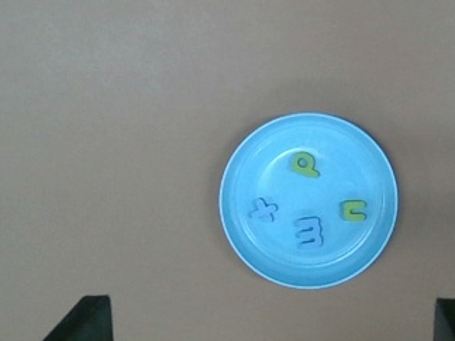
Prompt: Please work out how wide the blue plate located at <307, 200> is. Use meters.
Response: About 0.199 meters, judging by the image.

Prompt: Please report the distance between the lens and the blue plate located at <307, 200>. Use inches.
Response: Roughly 24.9 inches.

